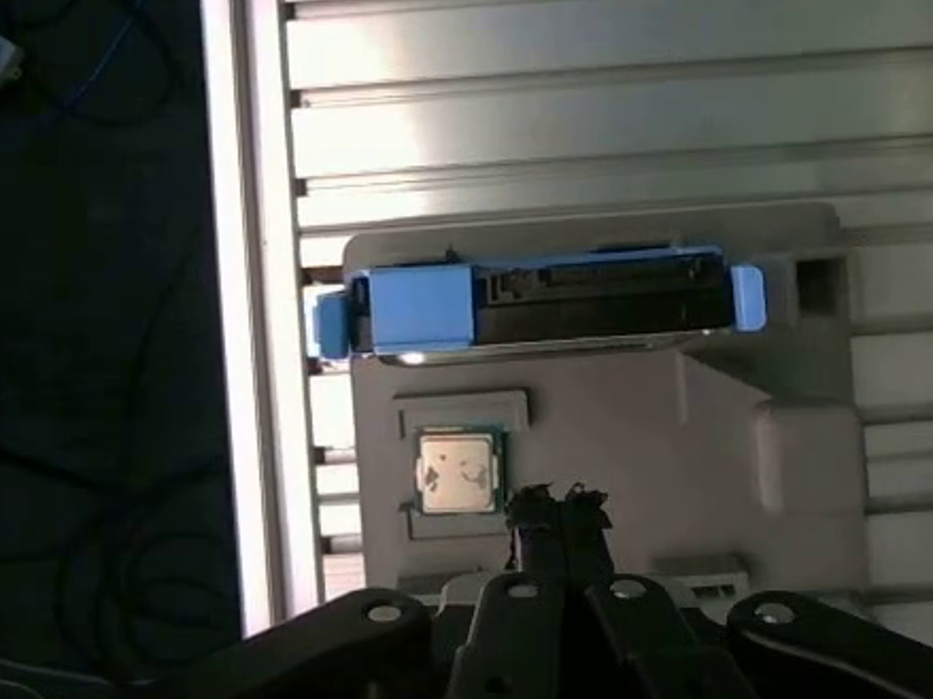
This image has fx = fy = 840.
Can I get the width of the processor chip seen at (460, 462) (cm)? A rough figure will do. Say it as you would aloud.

three centimetres

